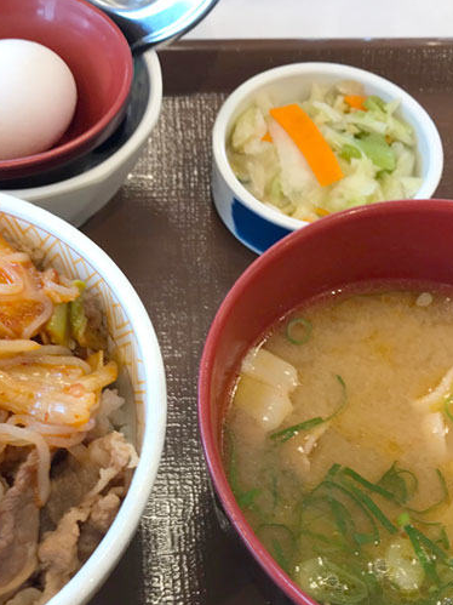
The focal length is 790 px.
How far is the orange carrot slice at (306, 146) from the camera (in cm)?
31.2
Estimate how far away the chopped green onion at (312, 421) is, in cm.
22.5
